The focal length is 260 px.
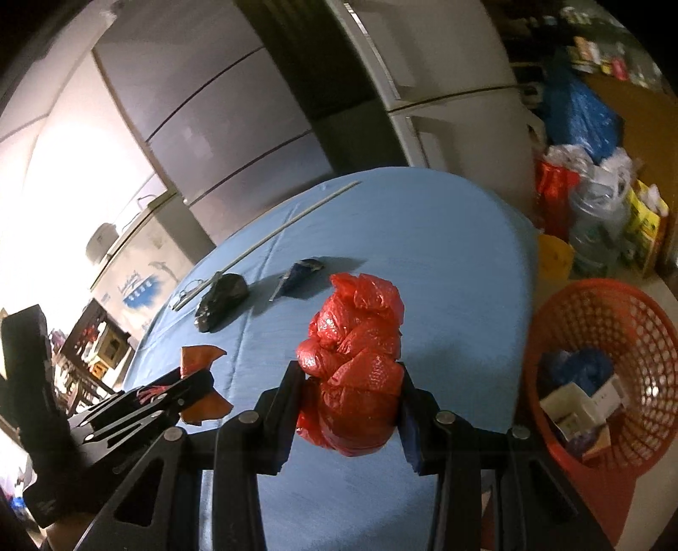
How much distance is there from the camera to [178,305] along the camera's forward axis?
1.925ft

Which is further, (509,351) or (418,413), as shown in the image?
(509,351)

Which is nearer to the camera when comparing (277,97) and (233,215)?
(277,97)

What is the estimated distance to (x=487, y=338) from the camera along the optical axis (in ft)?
0.636

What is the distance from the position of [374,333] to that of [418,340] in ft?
0.443

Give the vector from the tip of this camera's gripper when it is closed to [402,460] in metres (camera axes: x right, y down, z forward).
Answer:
(0.042, 0.080, 0.028)

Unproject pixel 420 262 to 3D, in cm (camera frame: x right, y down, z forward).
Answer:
(9.2, -4.3, 29.9)

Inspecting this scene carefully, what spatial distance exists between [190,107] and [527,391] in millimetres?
1062

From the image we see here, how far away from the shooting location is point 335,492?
0.158m

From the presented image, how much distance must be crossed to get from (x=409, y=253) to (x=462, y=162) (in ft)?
2.211

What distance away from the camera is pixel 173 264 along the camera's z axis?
3.611 ft

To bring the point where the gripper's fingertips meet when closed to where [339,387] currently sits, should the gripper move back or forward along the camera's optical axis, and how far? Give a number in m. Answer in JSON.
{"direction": "back", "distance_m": 0.038}

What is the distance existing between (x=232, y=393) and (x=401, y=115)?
2.779 feet

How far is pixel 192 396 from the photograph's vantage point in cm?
14.7

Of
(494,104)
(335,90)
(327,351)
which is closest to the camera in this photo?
(327,351)

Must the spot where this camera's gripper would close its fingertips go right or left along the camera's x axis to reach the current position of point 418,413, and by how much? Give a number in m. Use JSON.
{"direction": "right", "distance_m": 0.024}

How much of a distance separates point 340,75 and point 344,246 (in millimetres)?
1277

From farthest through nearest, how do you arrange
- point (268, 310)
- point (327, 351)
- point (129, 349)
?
point (129, 349)
point (268, 310)
point (327, 351)

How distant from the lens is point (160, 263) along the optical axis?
3.577 ft

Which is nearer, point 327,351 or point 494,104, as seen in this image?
point 327,351

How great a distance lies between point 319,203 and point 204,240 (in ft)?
2.930

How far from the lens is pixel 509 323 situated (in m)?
0.191

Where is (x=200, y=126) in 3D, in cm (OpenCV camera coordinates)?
(-47.5, -57.2, 63.8)

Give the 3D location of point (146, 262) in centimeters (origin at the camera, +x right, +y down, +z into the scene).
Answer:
(-103.2, -18.5, 108.3)

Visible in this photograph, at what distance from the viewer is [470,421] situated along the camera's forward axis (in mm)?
155

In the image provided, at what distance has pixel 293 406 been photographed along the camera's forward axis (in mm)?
88

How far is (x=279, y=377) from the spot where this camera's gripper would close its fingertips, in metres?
0.163
